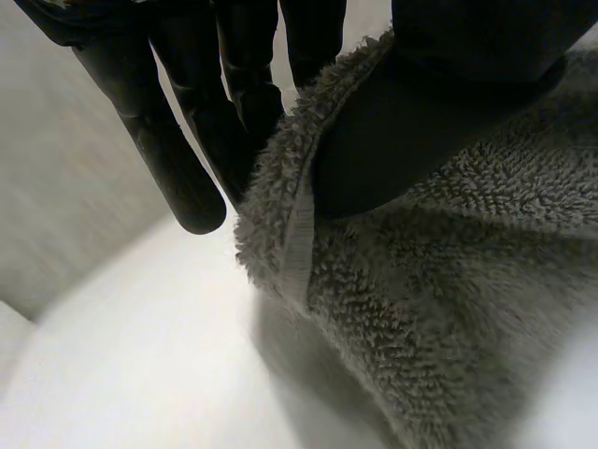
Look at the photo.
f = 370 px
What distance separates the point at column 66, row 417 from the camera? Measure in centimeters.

34.7 centimeters.

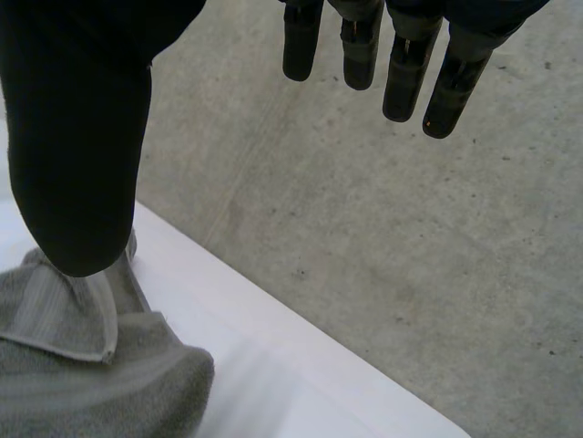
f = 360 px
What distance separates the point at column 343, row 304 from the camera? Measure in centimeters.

69.9 centimeters.

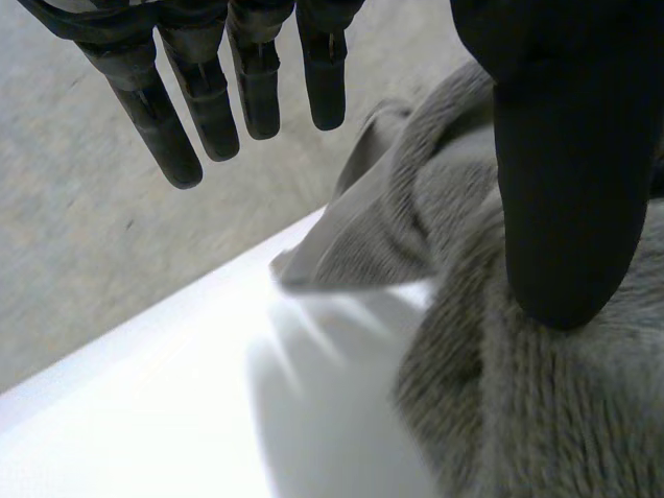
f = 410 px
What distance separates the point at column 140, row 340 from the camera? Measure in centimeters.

40.4 centimeters.

